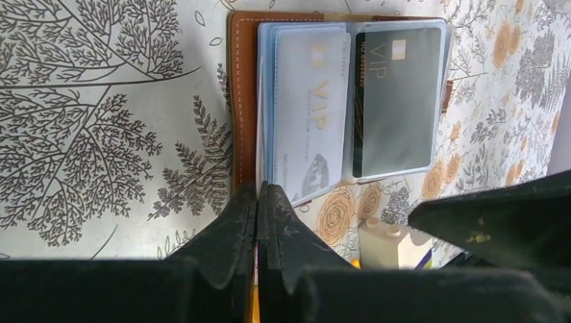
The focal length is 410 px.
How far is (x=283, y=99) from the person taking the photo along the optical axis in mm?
193

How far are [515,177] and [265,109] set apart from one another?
0.532 meters

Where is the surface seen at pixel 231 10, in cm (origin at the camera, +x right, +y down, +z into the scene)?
(-2.3, -6.5, 17.3)

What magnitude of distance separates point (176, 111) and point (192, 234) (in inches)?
2.31

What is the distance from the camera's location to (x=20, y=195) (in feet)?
0.430

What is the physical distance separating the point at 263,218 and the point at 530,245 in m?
0.133

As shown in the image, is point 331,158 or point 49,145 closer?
point 49,145

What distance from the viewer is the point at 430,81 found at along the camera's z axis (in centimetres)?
25.0

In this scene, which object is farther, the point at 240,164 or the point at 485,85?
the point at 485,85

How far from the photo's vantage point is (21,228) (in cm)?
13.4

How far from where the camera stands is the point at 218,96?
18.0cm

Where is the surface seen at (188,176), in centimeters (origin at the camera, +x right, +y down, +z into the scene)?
(-4.2, 0.6, 17.9)

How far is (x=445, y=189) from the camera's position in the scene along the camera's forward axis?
40.9 centimetres

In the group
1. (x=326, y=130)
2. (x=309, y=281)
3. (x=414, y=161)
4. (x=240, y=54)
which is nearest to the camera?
(x=309, y=281)

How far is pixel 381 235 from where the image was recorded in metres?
0.291

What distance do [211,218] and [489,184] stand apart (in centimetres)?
42.7

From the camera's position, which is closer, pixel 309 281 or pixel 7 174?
pixel 309 281

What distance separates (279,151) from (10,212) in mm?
114

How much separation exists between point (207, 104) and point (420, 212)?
0.338 feet

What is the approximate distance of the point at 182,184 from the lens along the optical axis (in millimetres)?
178

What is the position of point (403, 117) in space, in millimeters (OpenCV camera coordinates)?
(70, -27, 251)

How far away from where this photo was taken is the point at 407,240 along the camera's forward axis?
0.288 m

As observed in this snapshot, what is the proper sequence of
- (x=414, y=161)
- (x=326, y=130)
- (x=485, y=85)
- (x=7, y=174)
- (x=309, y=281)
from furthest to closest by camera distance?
(x=485, y=85) → (x=414, y=161) → (x=326, y=130) → (x=7, y=174) → (x=309, y=281)
